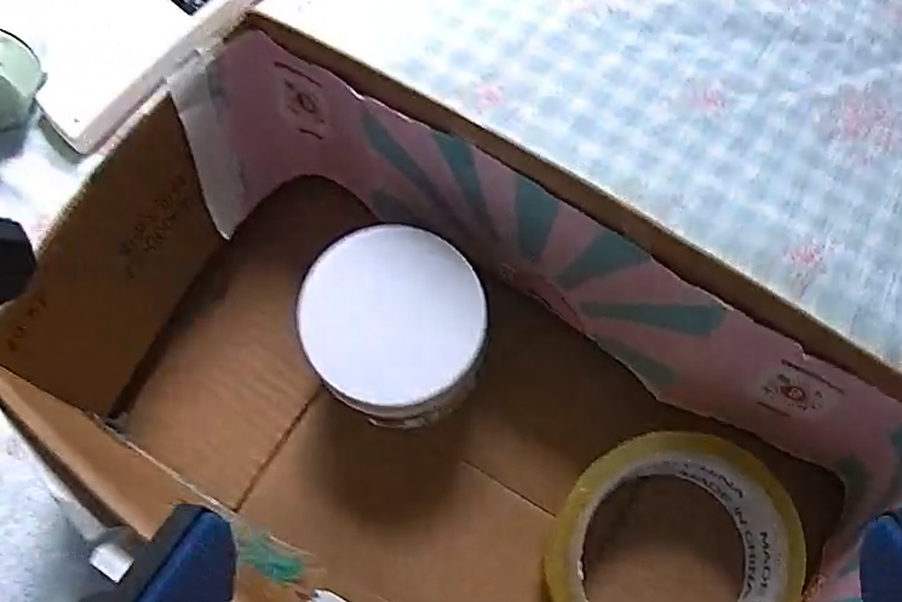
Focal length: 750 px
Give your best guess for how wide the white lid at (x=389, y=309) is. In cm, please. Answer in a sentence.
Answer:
That'd be about 6.9 cm.
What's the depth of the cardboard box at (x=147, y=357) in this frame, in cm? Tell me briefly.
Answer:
30.5 cm, roughly.
